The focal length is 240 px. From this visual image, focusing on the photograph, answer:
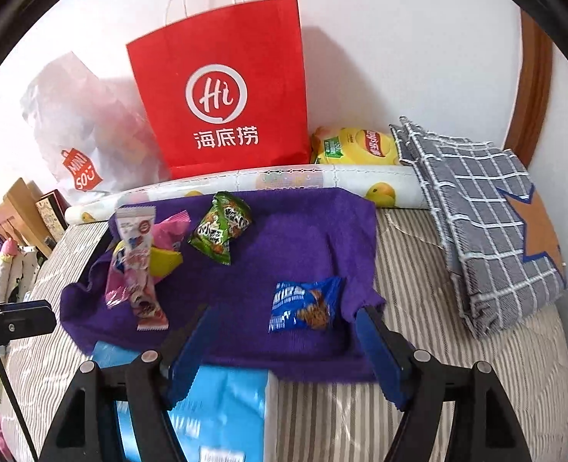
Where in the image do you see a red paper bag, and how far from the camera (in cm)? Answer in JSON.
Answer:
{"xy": [220, 95], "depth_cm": 25.4}

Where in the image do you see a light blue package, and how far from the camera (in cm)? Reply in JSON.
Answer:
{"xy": [220, 414], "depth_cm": 10.1}

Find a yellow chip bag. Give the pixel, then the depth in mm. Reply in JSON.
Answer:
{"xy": [358, 147], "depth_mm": 339}

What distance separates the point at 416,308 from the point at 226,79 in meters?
0.329

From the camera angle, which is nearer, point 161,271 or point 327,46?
point 161,271

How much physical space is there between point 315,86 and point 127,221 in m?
0.338

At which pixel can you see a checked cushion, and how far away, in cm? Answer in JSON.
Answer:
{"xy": [481, 218], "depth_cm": 21.8}

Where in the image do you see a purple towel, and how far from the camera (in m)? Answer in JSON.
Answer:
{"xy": [301, 230], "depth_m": 0.275}

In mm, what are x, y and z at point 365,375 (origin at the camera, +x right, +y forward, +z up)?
(61, 144, -106)

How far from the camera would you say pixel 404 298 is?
0.208 meters

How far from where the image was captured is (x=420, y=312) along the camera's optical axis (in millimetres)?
195

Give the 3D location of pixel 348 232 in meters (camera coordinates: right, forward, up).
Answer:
(0.065, 0.234, -0.001)

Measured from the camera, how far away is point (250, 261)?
25.1 centimetres

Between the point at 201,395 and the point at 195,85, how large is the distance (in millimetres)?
319

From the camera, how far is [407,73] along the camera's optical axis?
29.1 centimetres

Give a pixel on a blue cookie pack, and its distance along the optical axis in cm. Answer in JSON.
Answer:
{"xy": [305, 305], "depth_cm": 19.1}

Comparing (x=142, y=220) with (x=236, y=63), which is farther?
(x=236, y=63)

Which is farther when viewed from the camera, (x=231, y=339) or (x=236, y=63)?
(x=236, y=63)

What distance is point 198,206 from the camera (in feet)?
0.972

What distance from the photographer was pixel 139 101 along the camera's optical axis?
0.335 metres

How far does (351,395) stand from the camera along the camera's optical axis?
5.87 inches

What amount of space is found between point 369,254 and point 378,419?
15.1 cm

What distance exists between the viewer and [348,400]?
0.146 m
